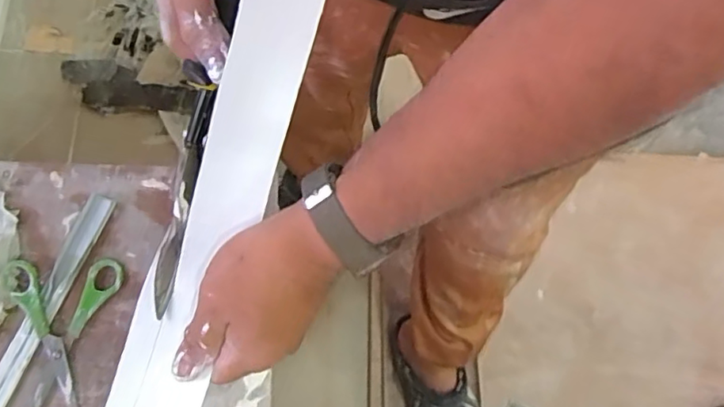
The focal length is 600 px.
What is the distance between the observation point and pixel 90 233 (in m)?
0.467

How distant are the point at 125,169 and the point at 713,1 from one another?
16.50 inches

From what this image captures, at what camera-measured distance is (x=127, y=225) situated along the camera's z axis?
1.562 feet

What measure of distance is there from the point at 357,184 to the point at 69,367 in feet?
0.950

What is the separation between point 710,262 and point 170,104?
1.018m

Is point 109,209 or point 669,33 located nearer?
point 669,33

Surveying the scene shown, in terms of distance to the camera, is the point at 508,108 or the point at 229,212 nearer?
the point at 508,108

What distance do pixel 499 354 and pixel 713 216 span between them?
1.591 feet

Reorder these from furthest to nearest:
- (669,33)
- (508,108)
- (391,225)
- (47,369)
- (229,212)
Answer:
(47,369) → (229,212) → (391,225) → (508,108) → (669,33)

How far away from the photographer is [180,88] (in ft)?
3.710

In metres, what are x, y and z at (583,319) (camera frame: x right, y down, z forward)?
(0.362, 0.193, 1.089)

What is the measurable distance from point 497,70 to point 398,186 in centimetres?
6.4

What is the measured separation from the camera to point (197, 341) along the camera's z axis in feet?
1.067

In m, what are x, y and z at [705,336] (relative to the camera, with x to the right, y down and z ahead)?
(0.559, 0.219, 1.111)

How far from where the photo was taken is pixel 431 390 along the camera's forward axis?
943 mm

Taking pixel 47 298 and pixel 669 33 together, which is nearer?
pixel 669 33

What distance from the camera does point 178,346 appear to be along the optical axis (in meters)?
0.349

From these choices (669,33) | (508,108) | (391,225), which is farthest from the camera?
(391,225)

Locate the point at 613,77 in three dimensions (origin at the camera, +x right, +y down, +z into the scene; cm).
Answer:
(9.1, -4.6, 23.9)

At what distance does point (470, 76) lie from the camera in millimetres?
265

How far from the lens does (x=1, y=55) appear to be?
115.3cm

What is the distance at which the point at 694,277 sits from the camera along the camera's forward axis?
1154 mm

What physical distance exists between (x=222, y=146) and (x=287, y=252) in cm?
6.9
